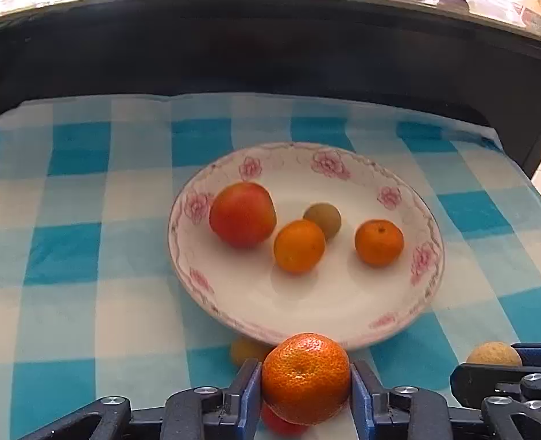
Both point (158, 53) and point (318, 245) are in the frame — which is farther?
point (158, 53)

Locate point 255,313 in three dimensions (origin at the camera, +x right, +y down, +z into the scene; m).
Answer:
(-0.009, 0.056, 0.255)

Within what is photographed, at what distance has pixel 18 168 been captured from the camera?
0.333m

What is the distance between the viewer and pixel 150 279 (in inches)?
10.95

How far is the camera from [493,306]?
0.278 metres

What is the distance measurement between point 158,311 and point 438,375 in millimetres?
181

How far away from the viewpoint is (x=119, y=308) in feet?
0.851

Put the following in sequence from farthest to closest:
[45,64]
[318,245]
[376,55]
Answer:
1. [376,55]
2. [45,64]
3. [318,245]

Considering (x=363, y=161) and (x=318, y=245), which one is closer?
(x=318, y=245)

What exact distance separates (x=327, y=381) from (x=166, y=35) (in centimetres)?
30.4

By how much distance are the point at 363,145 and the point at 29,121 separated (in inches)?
12.38

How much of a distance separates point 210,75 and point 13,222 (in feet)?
0.674

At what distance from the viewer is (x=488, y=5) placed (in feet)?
1.239

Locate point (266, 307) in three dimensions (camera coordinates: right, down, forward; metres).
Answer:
(-0.003, 0.054, 0.262)

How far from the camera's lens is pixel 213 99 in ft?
1.237

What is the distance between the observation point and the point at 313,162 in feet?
1.124

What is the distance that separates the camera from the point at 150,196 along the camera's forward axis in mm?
334

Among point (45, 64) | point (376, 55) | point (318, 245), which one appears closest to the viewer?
point (318, 245)

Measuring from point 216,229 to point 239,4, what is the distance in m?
0.178

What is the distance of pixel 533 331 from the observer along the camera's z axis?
26.2 cm

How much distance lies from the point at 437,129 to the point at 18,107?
407 mm

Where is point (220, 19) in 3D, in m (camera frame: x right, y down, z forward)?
(-0.043, -0.165, 0.326)

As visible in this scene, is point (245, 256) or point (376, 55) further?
point (376, 55)
